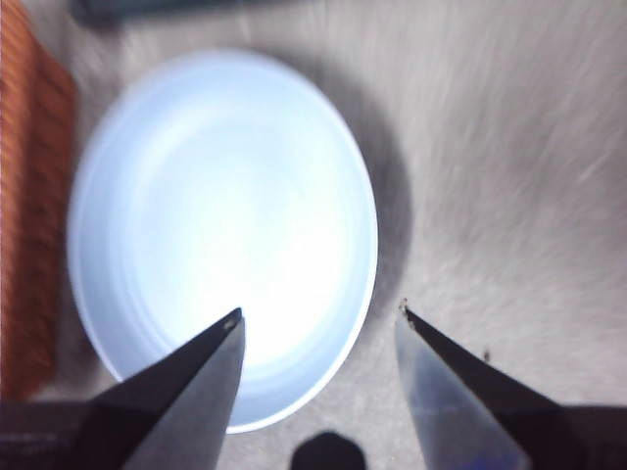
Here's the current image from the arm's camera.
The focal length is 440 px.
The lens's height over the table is 0.214 m.
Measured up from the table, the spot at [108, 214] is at 0.019 m.
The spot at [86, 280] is 0.030 m above the table.
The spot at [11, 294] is 0.060 m above the table.
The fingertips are 0.101 m off the table.
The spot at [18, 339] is 0.053 m above the table.
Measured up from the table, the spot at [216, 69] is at 0.021 m.
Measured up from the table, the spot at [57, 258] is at 0.017 m.
